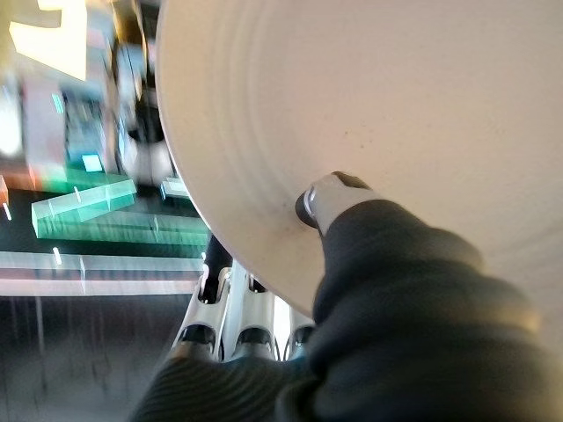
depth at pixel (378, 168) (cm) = 12.6
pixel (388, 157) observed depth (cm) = 12.6
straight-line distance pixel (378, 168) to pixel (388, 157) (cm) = 0.7
